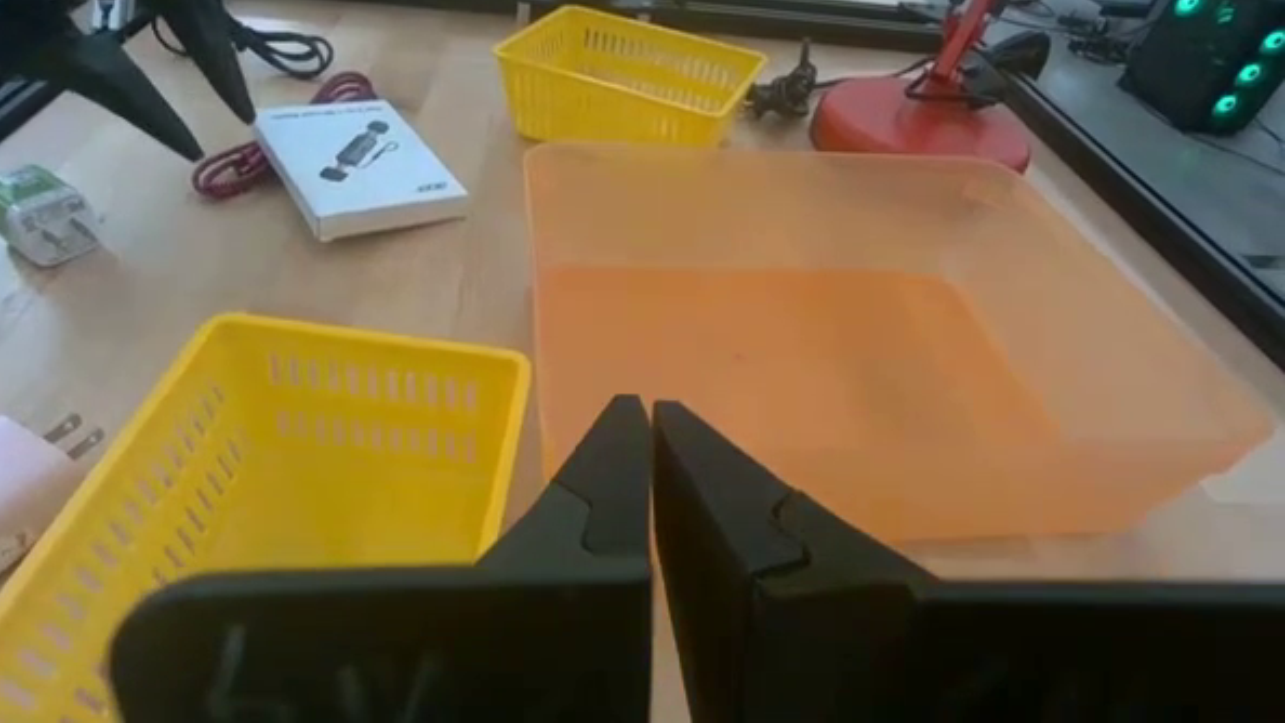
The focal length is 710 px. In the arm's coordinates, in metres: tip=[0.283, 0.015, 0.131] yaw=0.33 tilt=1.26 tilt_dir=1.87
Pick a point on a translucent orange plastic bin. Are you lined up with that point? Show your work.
Translucent orange plastic bin: at (872, 356)
Going straight down, the gripper lands: below the image
Offset right in the image ~ 0.140 m
Offset up in the image ~ 0.191 m
Image right, in the arm's axes = (cos(yaw), sin(yaw)) = (cos(0.33), sin(0.33)) = (0.946, 0.324)
Image up, in the arm's axes = (-sin(yaw), cos(yaw)) = (-0.324, 0.946)
Move = offset right * image right + offset up * image up = 0.140 * (0.946, 0.324) + 0.191 * (-0.324, 0.946) = (0.071, 0.226) m
Goal = tip + move = (0.283, 0.015) + (0.071, 0.226) = (0.354, 0.241) m
Distance to move = sqrt(0.071**2 + 0.226**2) = 0.237 m
Lined up (within 0.02 m)? 0.237 >= 0.02, so no
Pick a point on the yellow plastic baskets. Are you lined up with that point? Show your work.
Yellow plastic baskets: at (269, 483)
Going straight down, the gripper lands: below the image
Offset right in the image ~ -0.117 m
Offset up in the image ~ 0.091 m
Image right, in the arm's axes = (cos(yaw), sin(yaw)) = (cos(0.33), sin(0.33)) = (0.946, 0.324)
Image up, in the arm's axes = (-sin(yaw), cos(yaw)) = (-0.324, 0.946)
Move = offset right * image right + offset up * image up = -0.117 * (0.946, 0.324) + 0.091 * (-0.324, 0.946) = (-0.140, 0.048) m
Goal = tip + move = (0.283, 0.015) + (-0.140, 0.048) = (0.143, 0.063) m
Distance to move = sqrt((-0.140)**2 + 0.048**2) = 0.148 m
Lined up (within 0.02 m)? 0.148 >= 0.02, so no
